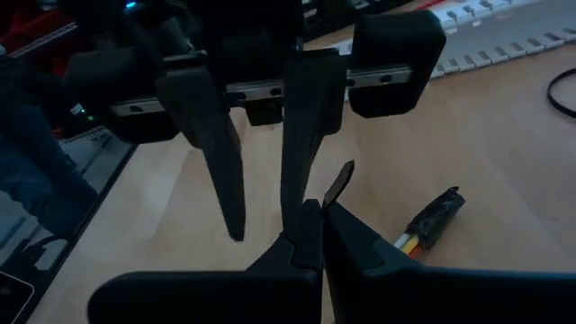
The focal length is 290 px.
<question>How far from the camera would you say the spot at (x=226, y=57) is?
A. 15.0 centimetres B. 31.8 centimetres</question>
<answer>A</answer>
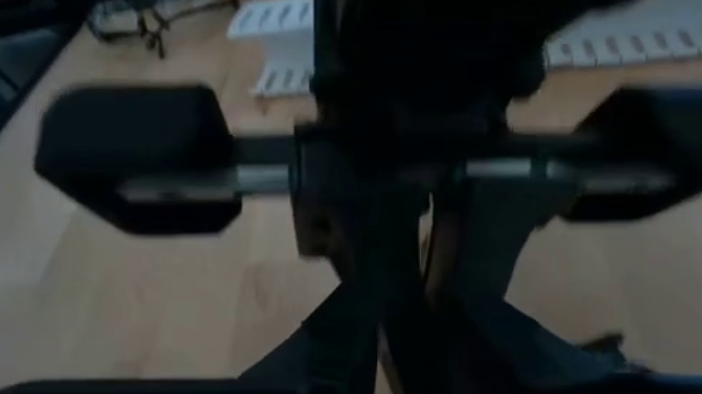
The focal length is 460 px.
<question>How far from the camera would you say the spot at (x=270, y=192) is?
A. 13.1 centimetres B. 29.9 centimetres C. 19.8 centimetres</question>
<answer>A</answer>
